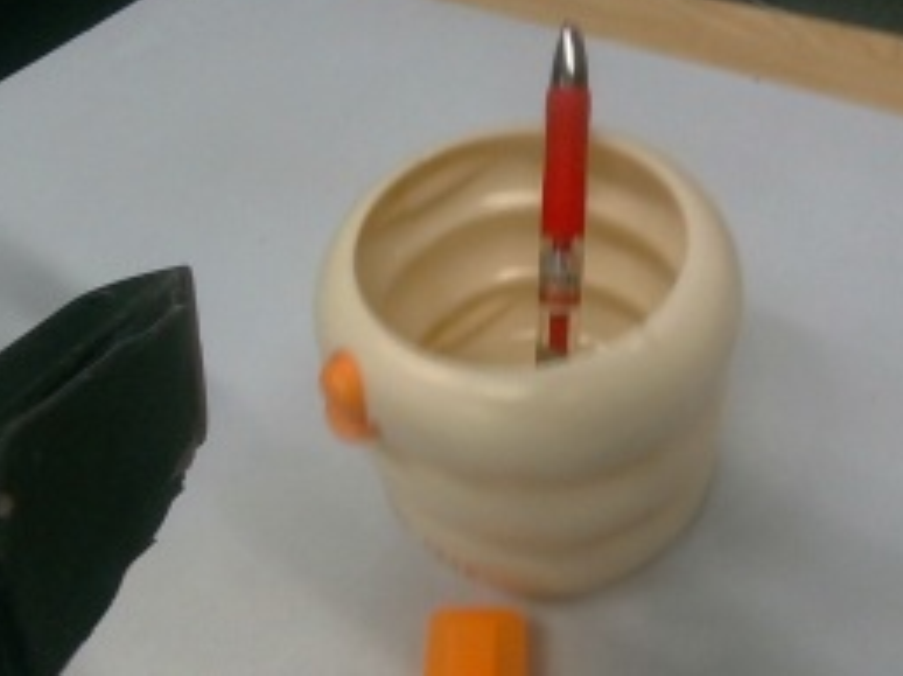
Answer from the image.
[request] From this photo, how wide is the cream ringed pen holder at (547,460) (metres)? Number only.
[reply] 0.087
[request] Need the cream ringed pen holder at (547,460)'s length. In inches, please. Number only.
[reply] 4.8
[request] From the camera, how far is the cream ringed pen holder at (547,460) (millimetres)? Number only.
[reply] 157
